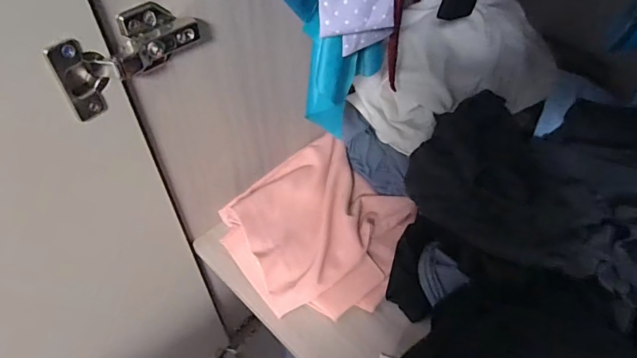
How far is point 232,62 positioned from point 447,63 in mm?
253

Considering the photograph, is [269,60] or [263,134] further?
[263,134]

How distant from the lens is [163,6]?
0.34 m

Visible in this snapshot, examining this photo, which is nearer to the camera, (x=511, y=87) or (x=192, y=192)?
(x=192, y=192)

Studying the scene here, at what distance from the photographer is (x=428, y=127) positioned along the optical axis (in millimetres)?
536

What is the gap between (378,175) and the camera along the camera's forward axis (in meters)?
0.57

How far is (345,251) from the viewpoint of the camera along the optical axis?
0.49 metres

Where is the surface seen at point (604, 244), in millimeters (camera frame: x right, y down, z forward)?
(286, 66, 447)

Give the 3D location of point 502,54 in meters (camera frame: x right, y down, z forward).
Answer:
(0.231, -0.156, 0.561)

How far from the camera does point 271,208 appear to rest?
0.52 metres

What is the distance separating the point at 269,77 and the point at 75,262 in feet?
1.02

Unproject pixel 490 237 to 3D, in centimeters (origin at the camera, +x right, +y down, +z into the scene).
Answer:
(18.0, 6.1, 46.7)

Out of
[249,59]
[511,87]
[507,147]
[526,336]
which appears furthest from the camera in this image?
[511,87]

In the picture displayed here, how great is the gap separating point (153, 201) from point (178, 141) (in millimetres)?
177

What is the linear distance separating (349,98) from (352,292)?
0.809ft

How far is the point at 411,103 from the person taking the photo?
1.747 feet

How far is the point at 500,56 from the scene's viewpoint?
560mm

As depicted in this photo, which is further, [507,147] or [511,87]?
[511,87]

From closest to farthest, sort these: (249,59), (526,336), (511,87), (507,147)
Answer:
(526,336)
(249,59)
(507,147)
(511,87)

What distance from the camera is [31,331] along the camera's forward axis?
47.9 cm

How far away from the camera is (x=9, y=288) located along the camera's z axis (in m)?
0.46

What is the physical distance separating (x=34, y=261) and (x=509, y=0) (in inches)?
25.65

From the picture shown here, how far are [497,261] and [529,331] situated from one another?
0.248ft
